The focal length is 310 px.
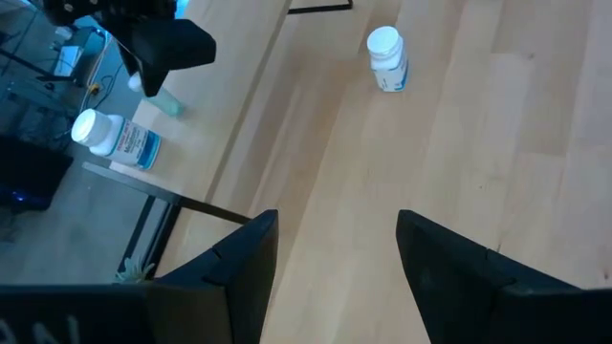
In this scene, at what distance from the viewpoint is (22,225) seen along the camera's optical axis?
2511 mm

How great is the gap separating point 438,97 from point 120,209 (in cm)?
217.8

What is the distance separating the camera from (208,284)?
6.1cm

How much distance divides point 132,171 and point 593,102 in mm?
553

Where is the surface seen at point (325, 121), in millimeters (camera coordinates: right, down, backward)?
(26, -82, -479)

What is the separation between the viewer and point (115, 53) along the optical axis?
2.842 m

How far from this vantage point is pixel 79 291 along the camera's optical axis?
0.035 metres

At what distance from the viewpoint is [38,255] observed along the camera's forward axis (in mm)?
2268

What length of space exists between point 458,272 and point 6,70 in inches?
158.55

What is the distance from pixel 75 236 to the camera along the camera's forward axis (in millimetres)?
2151

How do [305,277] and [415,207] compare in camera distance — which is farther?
[305,277]

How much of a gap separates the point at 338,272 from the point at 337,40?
1.230 ft

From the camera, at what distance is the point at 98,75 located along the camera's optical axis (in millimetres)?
2842

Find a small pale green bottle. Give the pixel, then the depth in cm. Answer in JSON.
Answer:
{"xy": [164, 100], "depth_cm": 39.0}

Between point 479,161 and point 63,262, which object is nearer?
point 479,161

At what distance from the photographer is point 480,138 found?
0.374 m

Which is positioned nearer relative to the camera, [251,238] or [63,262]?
[251,238]

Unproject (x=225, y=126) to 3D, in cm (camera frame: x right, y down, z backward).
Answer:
(-9.7, -5.6, -36.0)
